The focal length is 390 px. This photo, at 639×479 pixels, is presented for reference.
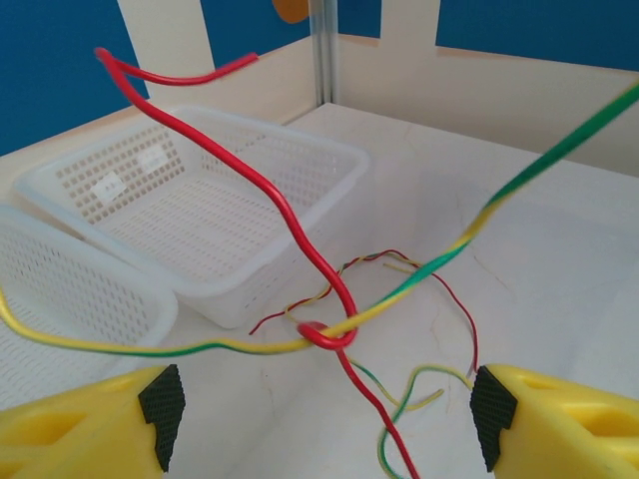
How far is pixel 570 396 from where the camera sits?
72mm

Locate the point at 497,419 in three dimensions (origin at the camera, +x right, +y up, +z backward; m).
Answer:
(0.037, -0.038, -0.081)

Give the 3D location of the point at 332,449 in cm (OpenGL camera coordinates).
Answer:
(1.0, -16.3, -30.3)

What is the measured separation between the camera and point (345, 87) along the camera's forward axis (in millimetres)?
839

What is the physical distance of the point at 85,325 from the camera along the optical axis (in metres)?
0.385

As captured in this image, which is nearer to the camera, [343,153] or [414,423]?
[414,423]

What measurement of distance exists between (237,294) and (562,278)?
0.344 metres

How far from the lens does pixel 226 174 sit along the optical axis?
59.2 cm

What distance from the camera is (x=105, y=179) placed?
0.521m

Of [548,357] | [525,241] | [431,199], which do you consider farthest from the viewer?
[431,199]

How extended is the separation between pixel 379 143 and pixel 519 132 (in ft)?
0.786

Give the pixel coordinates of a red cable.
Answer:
(268,190)

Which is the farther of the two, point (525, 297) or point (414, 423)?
point (525, 297)

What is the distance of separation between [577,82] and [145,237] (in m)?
0.659

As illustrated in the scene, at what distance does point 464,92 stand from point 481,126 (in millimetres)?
68

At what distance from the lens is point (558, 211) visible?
509 millimetres

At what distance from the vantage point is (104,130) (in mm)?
524

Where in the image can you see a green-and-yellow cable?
(429, 264)

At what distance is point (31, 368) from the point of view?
364 mm
